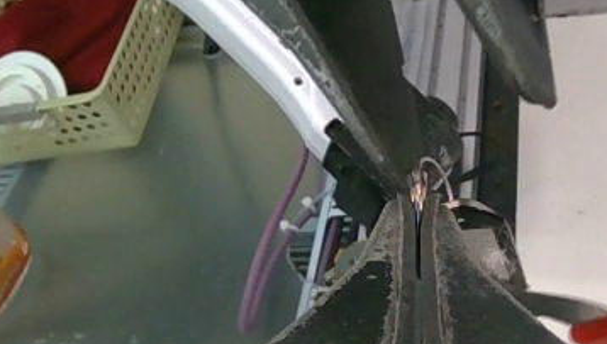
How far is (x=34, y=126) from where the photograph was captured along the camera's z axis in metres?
0.739

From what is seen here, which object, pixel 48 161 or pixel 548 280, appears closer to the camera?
pixel 548 280

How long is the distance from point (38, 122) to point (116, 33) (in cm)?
14.6

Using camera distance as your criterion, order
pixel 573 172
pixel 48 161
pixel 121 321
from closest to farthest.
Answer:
pixel 573 172
pixel 121 321
pixel 48 161

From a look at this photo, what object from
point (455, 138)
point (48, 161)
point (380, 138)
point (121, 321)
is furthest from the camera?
point (48, 161)

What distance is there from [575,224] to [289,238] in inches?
9.17

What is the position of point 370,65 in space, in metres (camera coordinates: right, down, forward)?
(0.017, -0.027, 0.183)

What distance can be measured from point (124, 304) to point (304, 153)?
19.4 cm

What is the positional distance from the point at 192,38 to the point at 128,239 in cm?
26.4

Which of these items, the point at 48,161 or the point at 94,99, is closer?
the point at 94,99

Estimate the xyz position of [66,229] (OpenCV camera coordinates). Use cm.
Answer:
(-21.1, 5.2, 71.7)

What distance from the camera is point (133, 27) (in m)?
0.754

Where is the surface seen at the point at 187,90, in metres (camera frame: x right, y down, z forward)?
(-0.117, -0.086, 0.789)

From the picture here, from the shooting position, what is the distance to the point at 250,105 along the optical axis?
0.741 m

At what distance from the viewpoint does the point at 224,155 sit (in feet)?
2.336

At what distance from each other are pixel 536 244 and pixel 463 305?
1.578 feet

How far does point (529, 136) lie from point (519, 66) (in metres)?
0.484

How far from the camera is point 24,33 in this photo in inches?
32.01

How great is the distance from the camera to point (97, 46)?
81.8 cm

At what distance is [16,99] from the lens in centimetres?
78.0

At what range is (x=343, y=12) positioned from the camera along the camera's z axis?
0.187 metres

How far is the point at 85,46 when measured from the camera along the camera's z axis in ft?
2.701

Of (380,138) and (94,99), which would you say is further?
(94,99)
